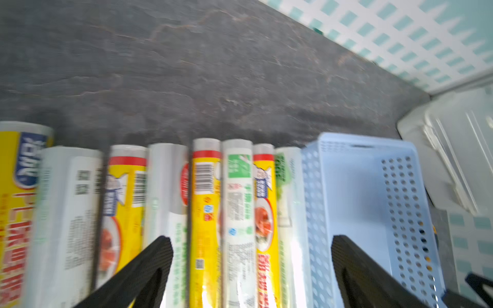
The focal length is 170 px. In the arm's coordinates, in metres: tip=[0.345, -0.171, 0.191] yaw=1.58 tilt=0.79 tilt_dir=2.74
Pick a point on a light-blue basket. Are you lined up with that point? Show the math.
Light-blue basket: at (365, 194)
Going straight down, the gripper lands at: (207, 218)
Error right in the image ≈ 0.345 m
Error up in the image ≈ 0.028 m
Image right, in the arm's axes = (cos(yaw), sin(yaw)) = (cos(1.58), sin(1.58)) = (-0.009, 1.000)
Image up, in the arm's axes = (-sin(yaw), cos(yaw)) = (-1.000, -0.009)
Move = error right × image right + error up × image up = 0.345 × (-0.009, 1.000) + 0.028 × (-1.000, -0.009) = (-0.031, 0.345) m
Target = tip + move = (0.345, -0.171) + (-0.031, 0.345) = (0.314, 0.174) m
Length of the move = √((-0.031)² + 0.345²) = 0.346 m
Lined up (within 0.02 m)? 0.346 ≥ 0.02, so no
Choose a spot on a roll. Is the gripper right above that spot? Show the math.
Roll: at (238, 218)
Going straight down, the gripper lands at: (207, 218)
Error right in the image ≈ 0.041 m
Error up in the image ≈ -0.001 m
Image right, in the arm's axes = (cos(yaw), sin(yaw)) = (cos(1.58), sin(1.58)) = (-0.009, 1.000)
Image up, in the arm's axes = (-sin(yaw), cos(yaw)) = (-1.000, -0.009)
Move = error right × image right + error up × image up = 0.041 × (-0.009, 1.000) + (-0.001) × (-1.000, -0.009) = (0.001, 0.041) m
Target = tip + move = (0.345, -0.171) + (0.001, 0.041) = (0.346, -0.130) m
Length of the move = √(0.001² + 0.041²) = 0.041 m
Lined up (within 0.02 m)? 0.041 ≥ 0.02, so no
